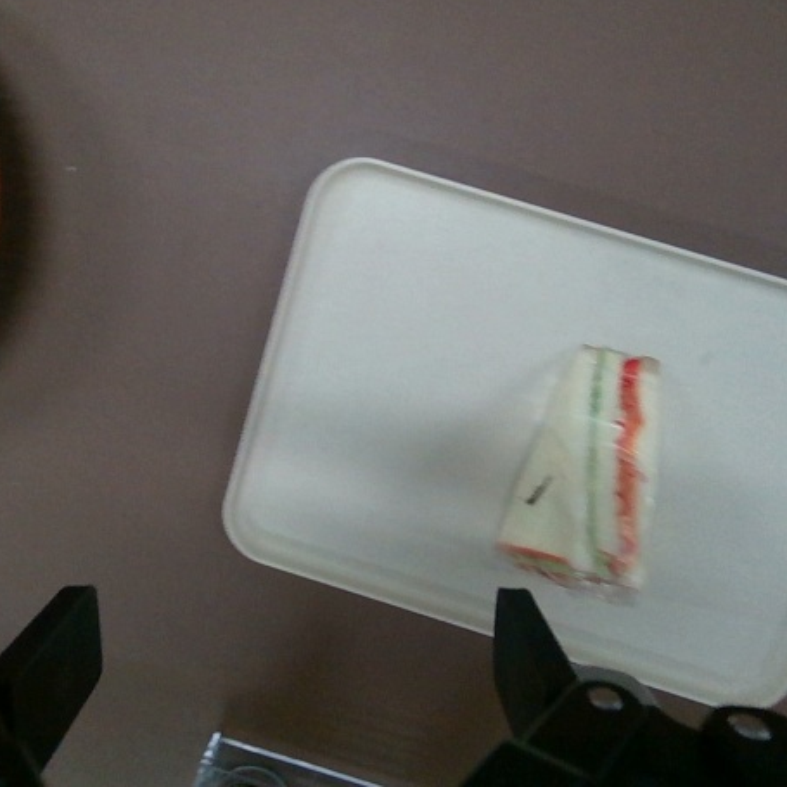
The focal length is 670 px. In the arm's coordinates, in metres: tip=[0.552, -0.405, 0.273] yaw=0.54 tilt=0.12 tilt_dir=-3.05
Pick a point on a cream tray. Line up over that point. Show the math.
Cream tray: at (400, 391)
Going straight down, the gripper lands at: (374, 414)
Offset right in the picture ≈ 0.016 m
Offset up in the picture ≈ 0.015 m
Picture right, in the arm's axes = (cos(yaw), sin(yaw)) = (cos(0.54), sin(0.54)) = (0.858, 0.514)
Picture up, in the arm's axes = (-sin(yaw), cos(yaw)) = (-0.514, 0.858)
Move = offset right × picture right + offset up × picture up = 0.016 × (0.858, 0.514) + 0.015 × (-0.514, 0.858) = (0.006, 0.021) m
Target = tip + move = (0.552, -0.405) + (0.006, 0.021) = (0.558, -0.384) m
Length of the move = √(0.006² + 0.021²) = 0.022 m
Lined up before moving (within 0.02 m)? 0.022 ≥ 0.02, so no
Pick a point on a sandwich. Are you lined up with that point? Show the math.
Sandwich: at (594, 466)
Going straight down, the gripper lands at: (374, 414)
Offset right in the picture ≈ 0.132 m
Offset up in the picture ≈ -0.028 m
Picture right, in the arm's axes = (cos(yaw), sin(yaw)) = (cos(0.54), sin(0.54)) = (0.858, 0.514)
Picture up, in the arm's axes = (-sin(yaw), cos(yaw)) = (-0.514, 0.858)
Move = offset right × picture right + offset up × picture up = 0.132 × (0.858, 0.514) + (-0.028) × (-0.514, 0.858) = (0.128, 0.044) m
Target = tip + move = (0.552, -0.405) + (0.128, 0.044) = (0.680, -0.361) m
Length of the move = √(0.128² + 0.044²) = 0.135 m
Lined up (within 0.02 m)? 0.135 ≥ 0.02, so no
